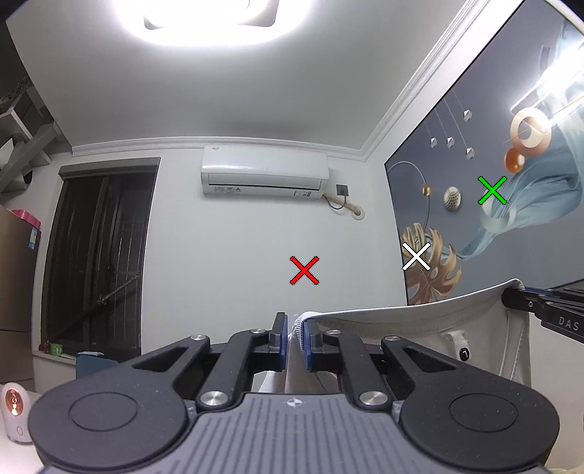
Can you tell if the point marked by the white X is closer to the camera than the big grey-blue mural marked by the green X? No.
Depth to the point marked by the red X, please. ~1.78 m.
